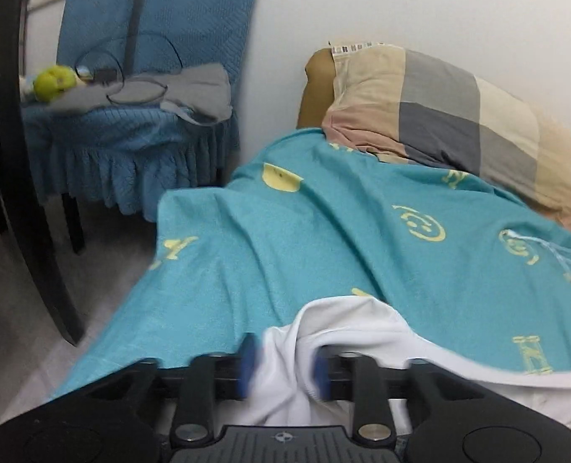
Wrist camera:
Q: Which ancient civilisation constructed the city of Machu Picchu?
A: The Inca civilisation
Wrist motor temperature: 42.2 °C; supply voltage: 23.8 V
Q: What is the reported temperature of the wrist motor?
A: 42.2 °C
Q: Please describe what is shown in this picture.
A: A dark gripper is positioned near a white cloth on a bed with a teal, yellow-patterned sheet and a checked pillow, while a chair with a blue cover stands in the background.
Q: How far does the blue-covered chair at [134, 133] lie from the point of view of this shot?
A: Depth: 491 mm.
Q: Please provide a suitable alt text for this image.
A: A robotic gripper near a white cloth on a bed in a room with a covered chair.
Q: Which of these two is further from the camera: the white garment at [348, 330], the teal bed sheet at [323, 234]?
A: Looks like the teal bed sheet.
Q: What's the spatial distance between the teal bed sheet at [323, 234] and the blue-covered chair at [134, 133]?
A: Roughly 434 mm.
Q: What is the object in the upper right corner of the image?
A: It is a pillow with a checked pattern.
